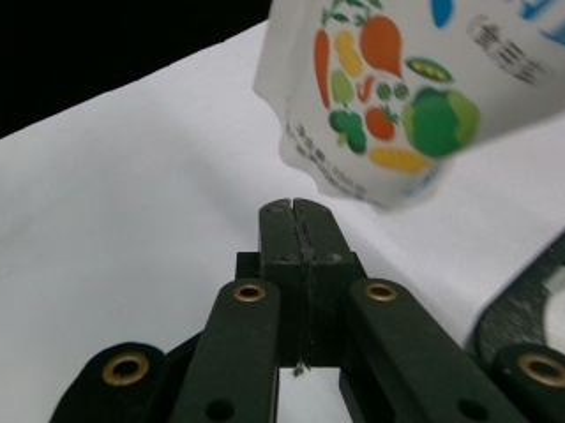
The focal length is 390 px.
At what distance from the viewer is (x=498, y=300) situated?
0.102 m

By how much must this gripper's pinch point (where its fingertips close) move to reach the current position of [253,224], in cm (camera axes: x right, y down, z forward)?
(-2.1, 0.2, 12.5)

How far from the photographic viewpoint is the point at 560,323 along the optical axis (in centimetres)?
17.5

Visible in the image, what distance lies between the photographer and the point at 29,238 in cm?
25.8

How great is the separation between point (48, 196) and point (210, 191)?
0.133 m

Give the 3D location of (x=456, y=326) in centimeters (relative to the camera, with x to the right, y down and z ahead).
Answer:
(8.0, 5.3, 18.1)

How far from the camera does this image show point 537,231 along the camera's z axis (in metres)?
0.207

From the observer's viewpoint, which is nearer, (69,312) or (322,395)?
(322,395)

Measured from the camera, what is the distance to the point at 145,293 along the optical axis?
21.5 cm

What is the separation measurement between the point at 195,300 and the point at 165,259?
0.121 feet

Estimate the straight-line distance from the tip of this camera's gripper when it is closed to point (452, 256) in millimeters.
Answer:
127

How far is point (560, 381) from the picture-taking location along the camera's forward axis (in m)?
0.057

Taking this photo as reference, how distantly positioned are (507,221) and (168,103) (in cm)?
28.3

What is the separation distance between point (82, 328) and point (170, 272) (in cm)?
5.6

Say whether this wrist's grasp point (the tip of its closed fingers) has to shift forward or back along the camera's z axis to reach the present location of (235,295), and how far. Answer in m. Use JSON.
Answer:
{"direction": "back", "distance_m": 0.040}

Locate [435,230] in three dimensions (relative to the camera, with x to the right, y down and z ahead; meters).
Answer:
(0.084, 0.010, 0.217)

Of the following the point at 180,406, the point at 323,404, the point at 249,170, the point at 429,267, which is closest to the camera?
the point at 180,406

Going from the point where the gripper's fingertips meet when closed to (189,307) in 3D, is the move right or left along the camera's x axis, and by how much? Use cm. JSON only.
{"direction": "left", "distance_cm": 5.3}

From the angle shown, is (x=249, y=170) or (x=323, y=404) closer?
(x=323, y=404)

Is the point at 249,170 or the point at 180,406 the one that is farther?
the point at 249,170

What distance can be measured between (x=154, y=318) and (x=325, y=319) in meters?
0.150

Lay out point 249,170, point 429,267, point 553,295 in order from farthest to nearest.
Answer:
point 249,170
point 429,267
point 553,295

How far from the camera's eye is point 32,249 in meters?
0.251

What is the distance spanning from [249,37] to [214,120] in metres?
0.146

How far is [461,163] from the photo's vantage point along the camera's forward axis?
0.809 feet

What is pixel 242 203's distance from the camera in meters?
0.251

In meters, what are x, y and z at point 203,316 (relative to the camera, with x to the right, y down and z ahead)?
(-0.042, 0.056, 0.201)
